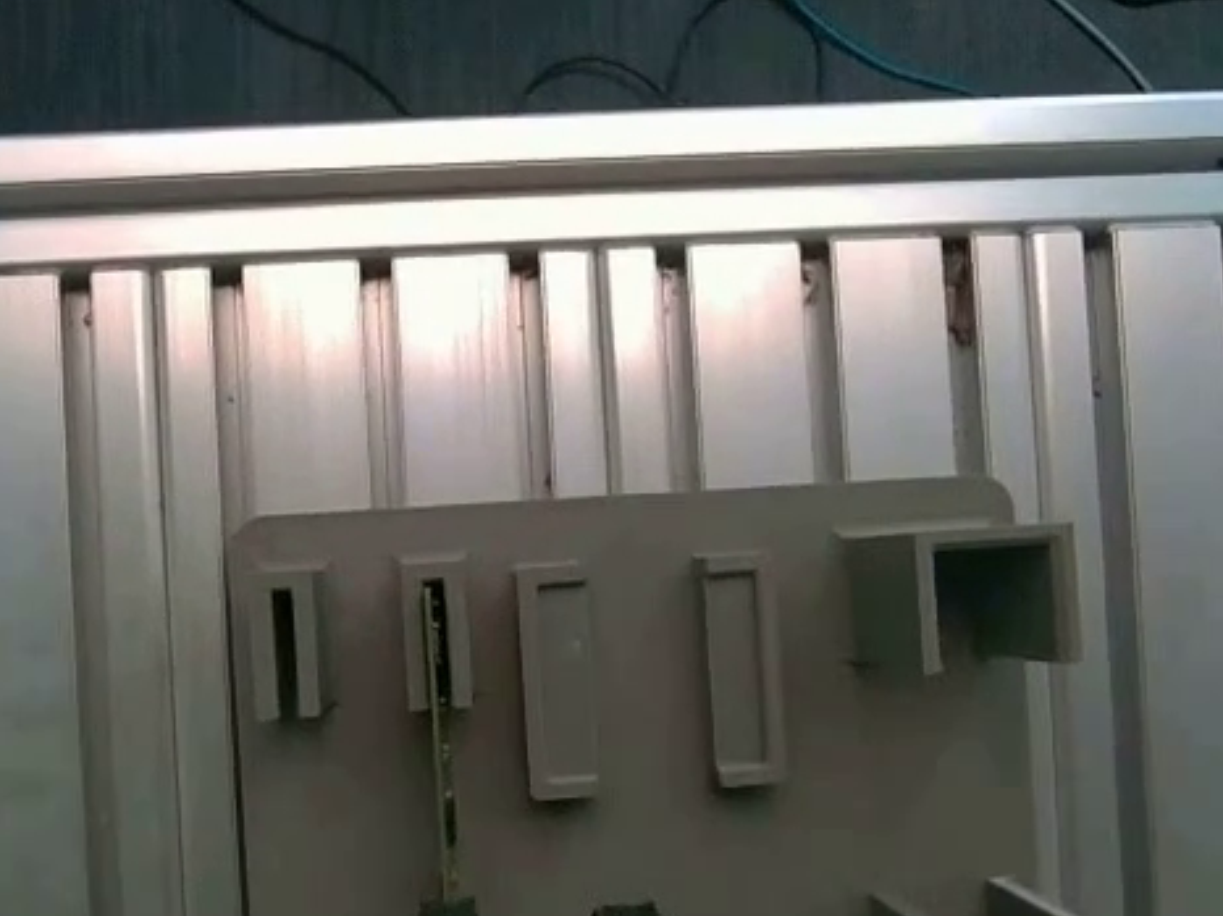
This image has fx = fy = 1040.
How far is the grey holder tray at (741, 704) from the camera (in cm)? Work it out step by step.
Actual size ≈ 20.6 cm
Opposite edges: (248, 849), (1029, 805)
Size in the image = √((1029 − 248)² + (849 − 805)²) = 782 px
Distance = focal length × actual size ÷ size in the image = 1040 × 20.6 ÷ 782 = 27.4 cm
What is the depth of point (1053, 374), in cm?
28.5
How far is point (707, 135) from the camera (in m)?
0.281
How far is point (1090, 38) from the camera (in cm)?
116.8
